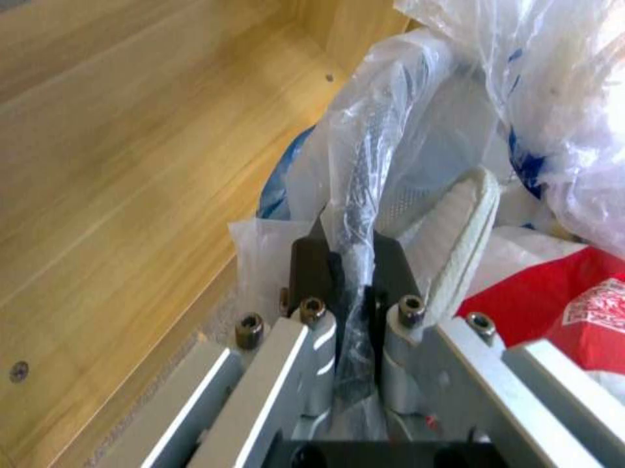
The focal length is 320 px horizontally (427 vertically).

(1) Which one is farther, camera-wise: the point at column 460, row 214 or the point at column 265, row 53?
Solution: the point at column 265, row 53
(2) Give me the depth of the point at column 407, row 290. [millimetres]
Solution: 110 millimetres
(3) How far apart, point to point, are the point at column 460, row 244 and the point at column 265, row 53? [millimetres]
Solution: 456 millimetres
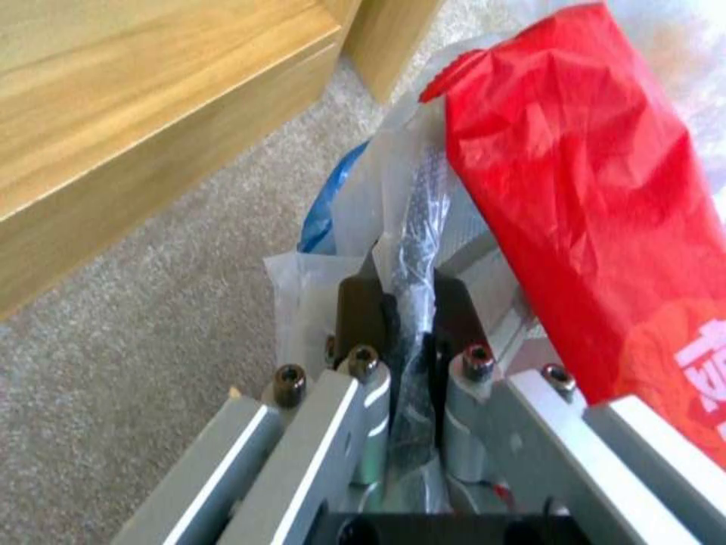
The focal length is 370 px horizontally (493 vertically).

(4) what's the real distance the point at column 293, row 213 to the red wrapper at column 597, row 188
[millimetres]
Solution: 327 millimetres
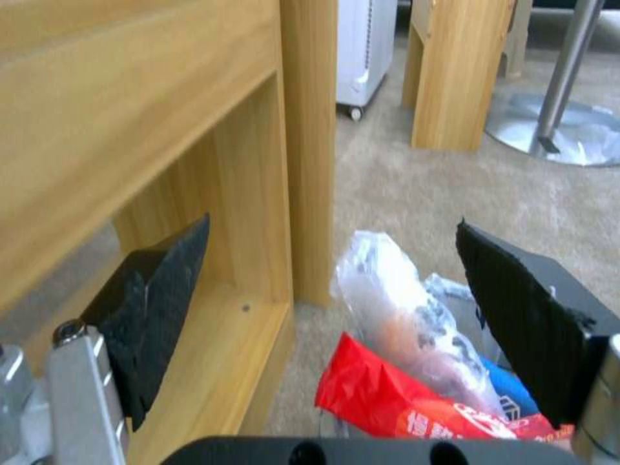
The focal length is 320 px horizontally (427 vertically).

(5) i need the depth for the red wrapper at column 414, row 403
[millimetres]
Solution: 235 millimetres
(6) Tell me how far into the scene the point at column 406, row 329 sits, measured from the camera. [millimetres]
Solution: 268 millimetres
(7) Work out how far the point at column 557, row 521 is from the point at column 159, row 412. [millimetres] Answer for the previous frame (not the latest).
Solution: 290 millimetres
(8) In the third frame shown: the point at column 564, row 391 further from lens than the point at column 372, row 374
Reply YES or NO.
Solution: NO
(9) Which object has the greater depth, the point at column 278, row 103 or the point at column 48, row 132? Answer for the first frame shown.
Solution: the point at column 278, row 103
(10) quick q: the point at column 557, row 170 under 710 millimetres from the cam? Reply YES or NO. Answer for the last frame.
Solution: NO
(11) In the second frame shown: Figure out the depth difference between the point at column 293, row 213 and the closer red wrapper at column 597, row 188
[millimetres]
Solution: 296 millimetres
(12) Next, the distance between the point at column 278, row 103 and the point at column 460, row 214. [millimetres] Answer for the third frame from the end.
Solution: 380 millimetres
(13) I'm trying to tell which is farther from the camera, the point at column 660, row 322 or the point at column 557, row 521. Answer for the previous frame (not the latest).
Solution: the point at column 660, row 322
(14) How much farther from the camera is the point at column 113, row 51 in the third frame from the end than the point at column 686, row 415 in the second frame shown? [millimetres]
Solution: 341 millimetres
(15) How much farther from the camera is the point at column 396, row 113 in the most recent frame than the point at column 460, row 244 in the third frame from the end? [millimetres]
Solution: 1222 millimetres
